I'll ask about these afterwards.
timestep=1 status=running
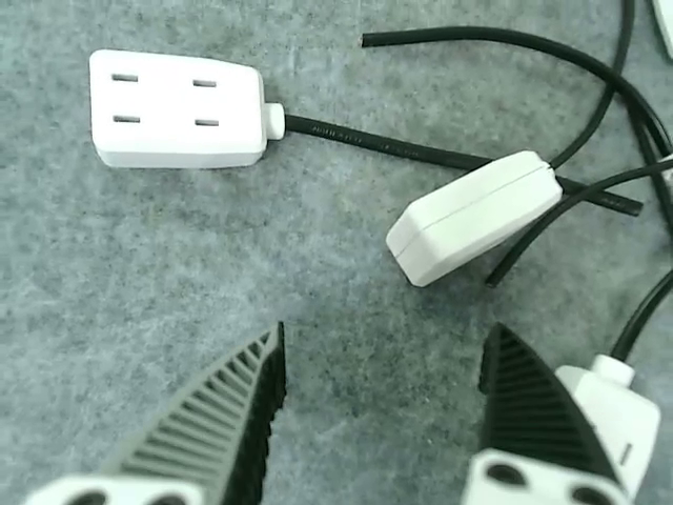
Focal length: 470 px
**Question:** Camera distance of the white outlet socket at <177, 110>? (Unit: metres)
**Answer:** 0.138 m

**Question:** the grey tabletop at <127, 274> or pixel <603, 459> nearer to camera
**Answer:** pixel <603, 459>

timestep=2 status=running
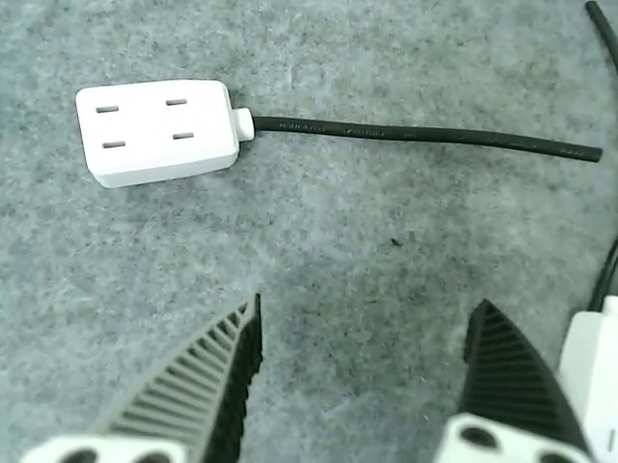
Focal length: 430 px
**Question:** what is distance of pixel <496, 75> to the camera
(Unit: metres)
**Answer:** 0.179 m

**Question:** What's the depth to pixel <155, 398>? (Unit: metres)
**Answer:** 0.085 m

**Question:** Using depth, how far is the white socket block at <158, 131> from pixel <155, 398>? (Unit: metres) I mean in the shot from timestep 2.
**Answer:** 0.089 m

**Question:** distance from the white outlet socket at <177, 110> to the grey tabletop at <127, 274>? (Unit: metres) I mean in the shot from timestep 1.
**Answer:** 0.053 m

